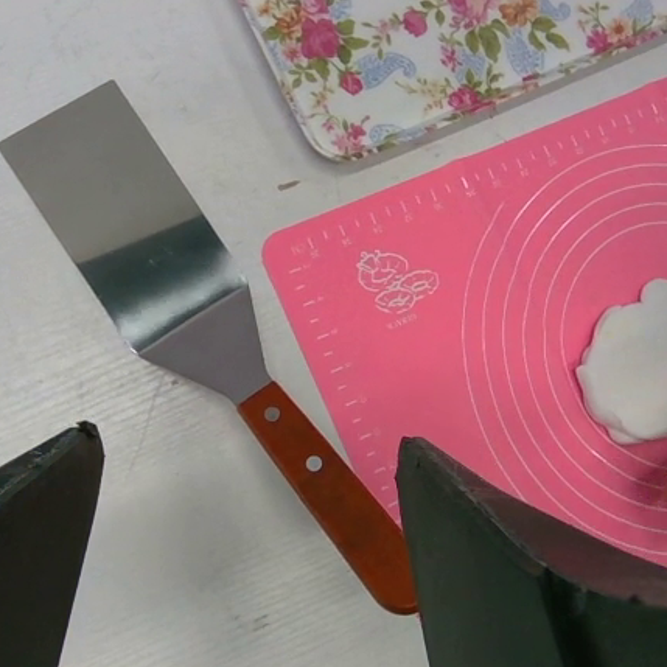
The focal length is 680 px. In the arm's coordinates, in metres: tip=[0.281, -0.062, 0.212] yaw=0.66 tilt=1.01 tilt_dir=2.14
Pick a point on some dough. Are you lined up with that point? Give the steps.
Dough: pixel (649, 372)
Where the gripper would land if it went straight down: (205, 451)
Error right in the picture ≈ 0.244 m
Error up in the picture ≈ 0.046 m
Picture right, in the arm's axes = (cos(yaw), sin(yaw)) = (cos(0.66), sin(0.66)) = (0.790, 0.613)
Picture up, in the arm's axes = (-sin(yaw), cos(yaw)) = (-0.613, 0.790)
Move = error right × picture right + error up × picture up = 0.244 × (0.790, 0.613) + 0.046 × (-0.613, 0.790) = (0.165, 0.186) m
Goal = tip + move = (0.281, -0.062) + (0.165, 0.186) = (0.446, 0.124) m
Length of the move = √(0.165² + 0.186²) = 0.249 m
Lined up (within 0.02 m)? 0.249 ≥ 0.02, so no
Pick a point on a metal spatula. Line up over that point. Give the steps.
Metal spatula: pixel (95, 173)
Where the gripper would land if it went straight down: (205, 451)
Error right in the picture ≈ -0.060 m
Error up in the picture ≈ 0.145 m
Picture right, in the arm's axes = (cos(yaw), sin(yaw)) = (cos(0.66), sin(0.66)) = (0.790, 0.613)
Picture up, in the arm's axes = (-sin(yaw), cos(yaw)) = (-0.613, 0.790)
Move = error right × picture right + error up × picture up = -0.060 × (0.790, 0.613) + 0.145 × (-0.613, 0.790) = (-0.136, 0.078) m
Goal = tip + move = (0.281, -0.062) + (-0.136, 0.078) = (0.145, 0.016) m
Length of the move = √((-0.136)² + 0.078²) = 0.157 m
Lined up to begin with (within 0.02 m)? 0.157 ≥ 0.02, so no
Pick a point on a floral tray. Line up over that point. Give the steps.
Floral tray: pixel (394, 61)
Where the gripper would land if it went straight down: (205, 451)
Error right in the picture ≈ 0.102 m
Error up in the picture ≈ 0.220 m
Picture right, in the arm's axes = (cos(yaw), sin(yaw)) = (cos(0.66), sin(0.66)) = (0.790, 0.613)
Picture up, in the arm's axes = (-sin(yaw), cos(yaw)) = (-0.613, 0.790)
Move = error right × picture right + error up × picture up = 0.102 × (0.790, 0.613) + 0.220 × (-0.613, 0.790) = (-0.054, 0.236) m
Goal = tip + move = (0.281, -0.062) + (-0.054, 0.236) = (0.227, 0.174) m
Length of the move = √((-0.054)² + 0.236²) = 0.242 m
Lined up to begin with (within 0.02 m)? 0.242 ≥ 0.02, so no
